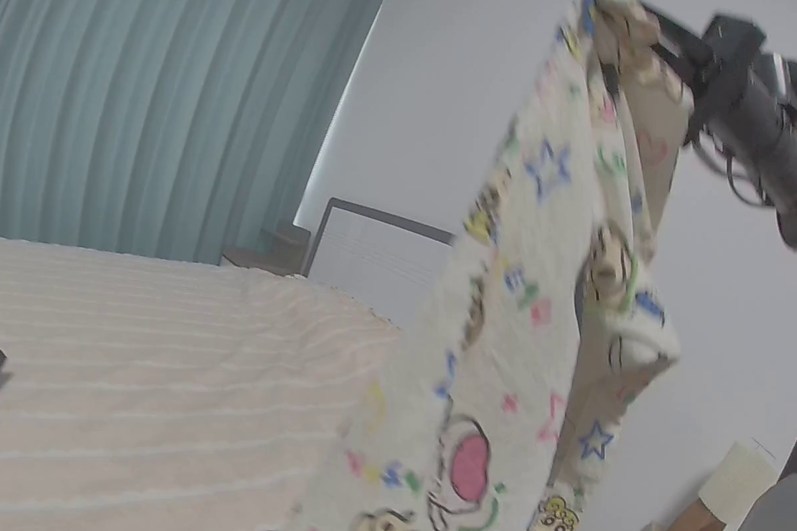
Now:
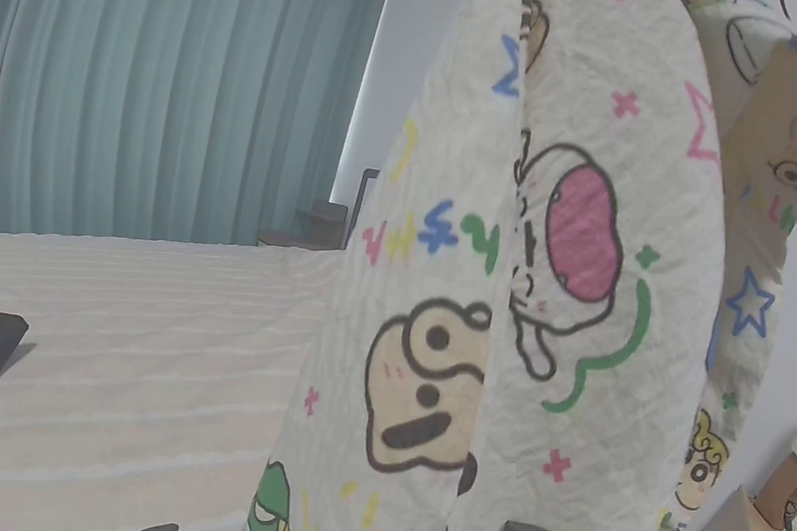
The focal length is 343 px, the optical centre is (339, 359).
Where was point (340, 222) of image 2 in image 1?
[302, 246]
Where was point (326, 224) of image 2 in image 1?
[288, 246]
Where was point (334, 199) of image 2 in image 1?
[298, 222]
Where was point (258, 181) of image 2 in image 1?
[226, 198]
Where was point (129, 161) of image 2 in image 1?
[102, 169]
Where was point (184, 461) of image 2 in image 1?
[151, 495]
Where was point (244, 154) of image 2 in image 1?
[215, 171]
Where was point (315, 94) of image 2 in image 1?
[290, 118]
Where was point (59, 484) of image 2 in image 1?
[49, 514]
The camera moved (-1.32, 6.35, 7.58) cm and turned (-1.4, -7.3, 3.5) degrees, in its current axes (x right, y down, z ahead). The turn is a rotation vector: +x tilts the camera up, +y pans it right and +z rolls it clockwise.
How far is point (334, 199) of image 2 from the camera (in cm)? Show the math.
Match in image 1: (298, 222)
Lens distortion: too large to triangulate
Depth by eye ≈ 179.0 cm
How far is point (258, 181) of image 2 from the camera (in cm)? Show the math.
Match in image 1: (226, 198)
Lens distortion: too large to triangulate
Depth by eye ≈ 161.5 cm
